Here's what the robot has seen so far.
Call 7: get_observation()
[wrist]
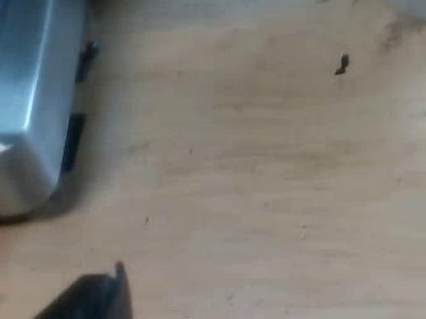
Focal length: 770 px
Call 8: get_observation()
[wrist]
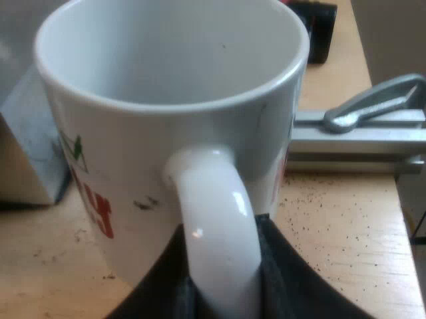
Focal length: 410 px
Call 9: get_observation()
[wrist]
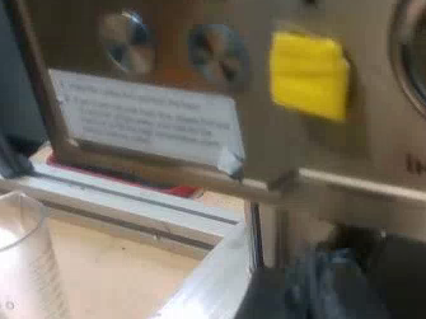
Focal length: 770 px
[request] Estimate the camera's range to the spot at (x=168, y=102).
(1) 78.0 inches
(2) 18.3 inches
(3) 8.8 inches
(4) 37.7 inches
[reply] (3) 8.8 inches
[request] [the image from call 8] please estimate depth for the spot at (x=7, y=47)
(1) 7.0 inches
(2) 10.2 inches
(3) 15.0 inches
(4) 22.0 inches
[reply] (2) 10.2 inches
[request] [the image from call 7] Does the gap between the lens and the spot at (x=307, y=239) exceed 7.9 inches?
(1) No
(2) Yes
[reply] (2) Yes
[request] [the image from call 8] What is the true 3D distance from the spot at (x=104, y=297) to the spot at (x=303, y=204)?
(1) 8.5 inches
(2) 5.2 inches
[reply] (2) 5.2 inches
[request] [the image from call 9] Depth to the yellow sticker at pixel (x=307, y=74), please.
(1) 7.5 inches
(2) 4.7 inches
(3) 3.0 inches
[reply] (1) 7.5 inches
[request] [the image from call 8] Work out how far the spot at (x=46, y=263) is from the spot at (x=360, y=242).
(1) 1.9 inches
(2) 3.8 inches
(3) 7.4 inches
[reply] (3) 7.4 inches
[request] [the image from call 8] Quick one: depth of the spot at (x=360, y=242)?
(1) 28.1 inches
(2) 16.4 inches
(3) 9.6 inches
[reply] (3) 9.6 inches
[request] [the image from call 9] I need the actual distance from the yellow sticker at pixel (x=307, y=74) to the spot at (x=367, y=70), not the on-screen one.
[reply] 0.6 inches
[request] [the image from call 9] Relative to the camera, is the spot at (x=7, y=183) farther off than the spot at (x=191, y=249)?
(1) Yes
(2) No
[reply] (1) Yes
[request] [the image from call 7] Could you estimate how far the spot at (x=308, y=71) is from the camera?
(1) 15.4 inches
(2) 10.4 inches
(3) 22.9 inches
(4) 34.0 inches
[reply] (1) 15.4 inches
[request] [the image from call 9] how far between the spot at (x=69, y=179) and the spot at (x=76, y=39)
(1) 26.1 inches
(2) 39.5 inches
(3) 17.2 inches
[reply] (3) 17.2 inches
